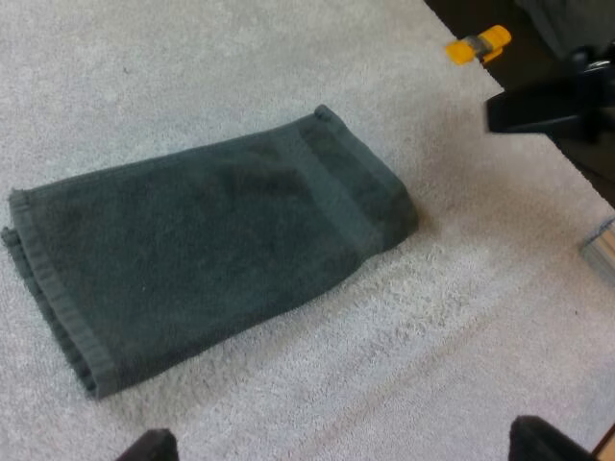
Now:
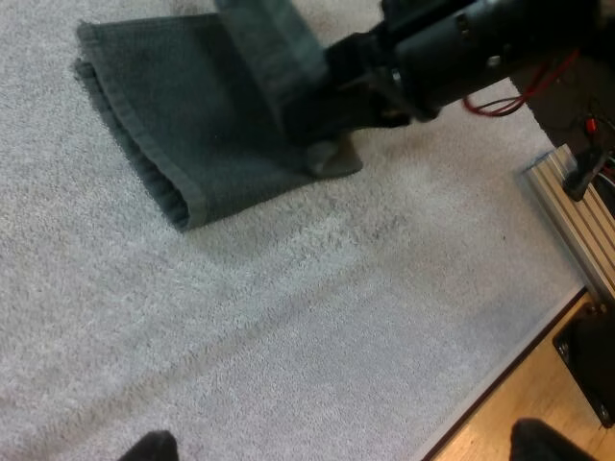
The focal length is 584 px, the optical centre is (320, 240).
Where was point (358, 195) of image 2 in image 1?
[421, 287]
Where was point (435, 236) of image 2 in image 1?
[503, 319]
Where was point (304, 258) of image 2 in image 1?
[374, 355]
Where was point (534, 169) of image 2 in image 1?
[599, 239]
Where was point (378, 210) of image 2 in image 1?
[442, 299]
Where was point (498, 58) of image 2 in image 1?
moved
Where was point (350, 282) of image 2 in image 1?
[421, 374]
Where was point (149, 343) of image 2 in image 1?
[237, 451]
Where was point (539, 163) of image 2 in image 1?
[603, 233]
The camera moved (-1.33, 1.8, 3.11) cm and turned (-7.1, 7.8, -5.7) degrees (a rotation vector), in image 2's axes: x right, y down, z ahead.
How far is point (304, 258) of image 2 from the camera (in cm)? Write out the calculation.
In image 1: (374, 355)
Lens distortion: small
With the camera's turn undone = (374, 355) rotated by (7.1, -7.8, 5.7) degrees = (286, 282)
Disparity in y = 282 - 258 = 24 px
Pixels from centre = 282 - 240 = 42 px
Depth = (focal length * move down - pixels from centre * move ahead) / disparity = (584 * 1.8 - 42 * 3.11) / 24 = (1051.2 - 130.62) / 24 = 920.58 / 24 = 38.4 cm
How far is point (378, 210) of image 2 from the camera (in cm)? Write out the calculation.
In image 1: (442, 299)
Lens distortion: small
With the camera's turn undone = (442, 299) rotated by (7.1, -7.8, 5.7) degrees = (358, 234)
Disparity in y = 234 - 210 = 24 px
Pixels from centre = 234 - 240 = -6 px
Depth = (focal length * move down - pixels from centre * move ahead) / disparity = (584 * 1.8 - (-6) * 3.11) / 24 = (1051.2 - (-18.66)) / 24 = 1069.86 / 24 = 44.6 cm
